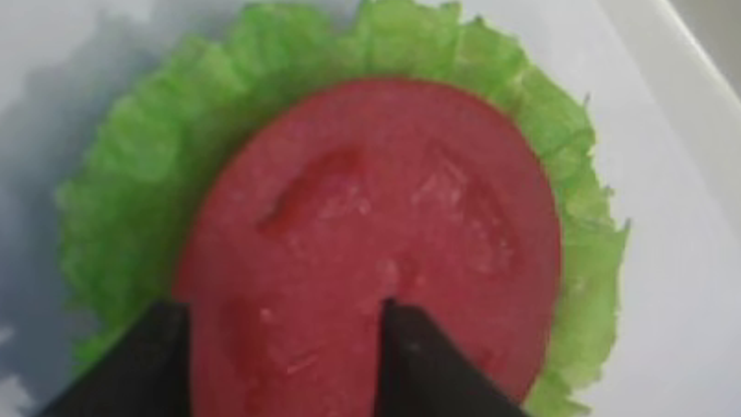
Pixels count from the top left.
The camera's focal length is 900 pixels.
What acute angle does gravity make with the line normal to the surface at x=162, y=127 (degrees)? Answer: 9°
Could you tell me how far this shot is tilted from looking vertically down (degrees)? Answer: 29°
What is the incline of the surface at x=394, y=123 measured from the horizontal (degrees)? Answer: 17°
